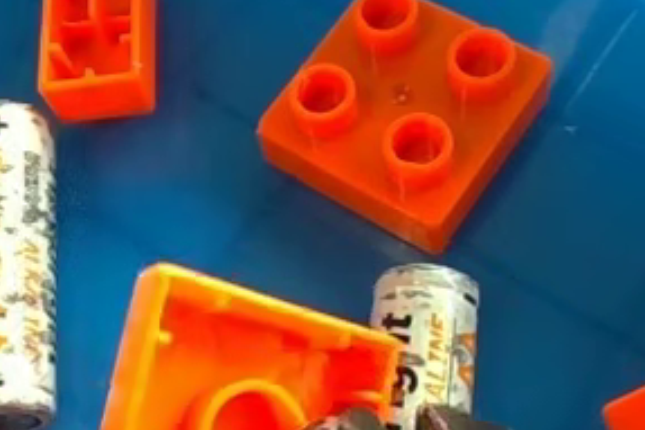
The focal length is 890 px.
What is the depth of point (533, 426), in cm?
11.7
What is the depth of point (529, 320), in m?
0.122
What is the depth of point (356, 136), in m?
0.124
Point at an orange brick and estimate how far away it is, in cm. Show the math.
Pixel: (405, 111)
Edges: (346, 207), (457, 16)
Size in pixels = √((457 − 346)² + (207 − 16)²) = 221 px
Actual size ≈ 3.1 cm
Distance from the camera = focal length × actual size / size in pixels = 890 × 3.1 / 221 = 12.5 cm
